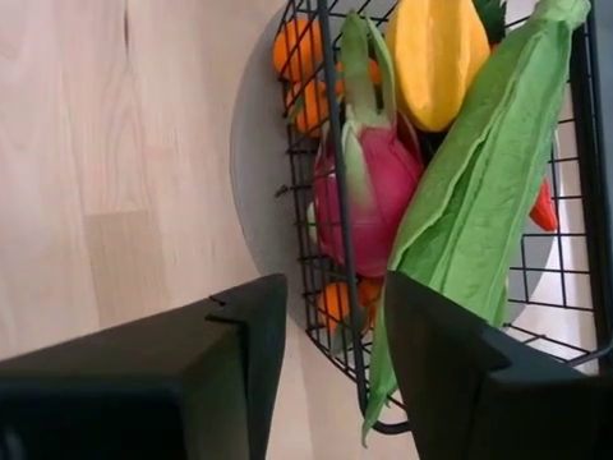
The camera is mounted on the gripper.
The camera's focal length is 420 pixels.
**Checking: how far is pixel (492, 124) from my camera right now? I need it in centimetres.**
24.3

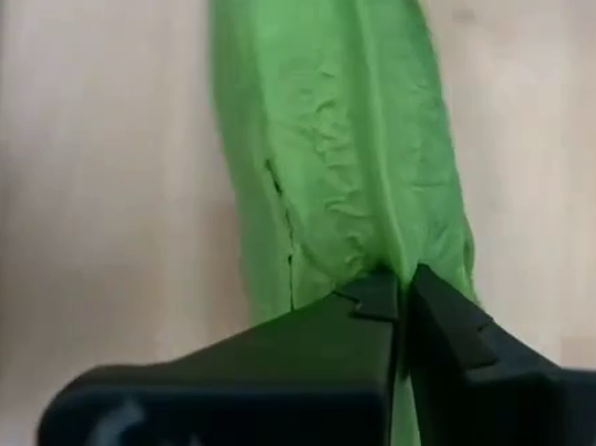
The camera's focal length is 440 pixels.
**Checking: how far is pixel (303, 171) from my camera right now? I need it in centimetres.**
11.0

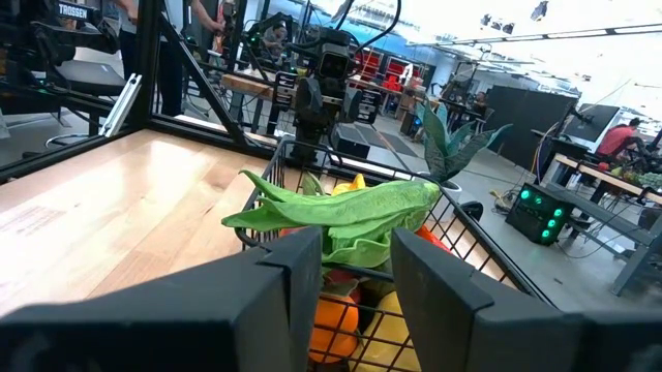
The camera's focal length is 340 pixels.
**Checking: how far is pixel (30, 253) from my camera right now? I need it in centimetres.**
31.9

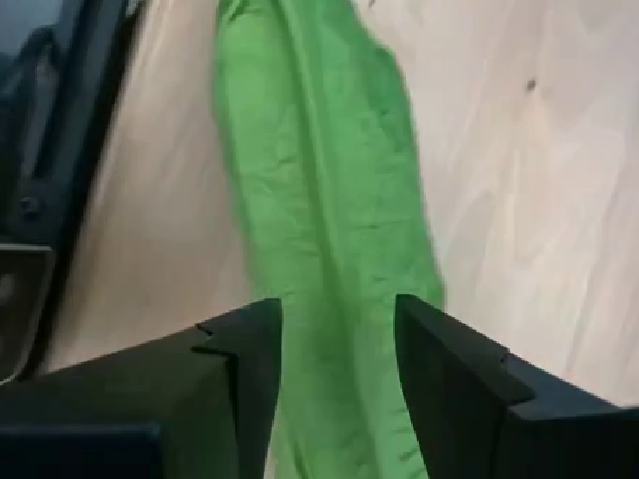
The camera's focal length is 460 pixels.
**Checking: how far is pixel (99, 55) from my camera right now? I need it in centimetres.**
15.4

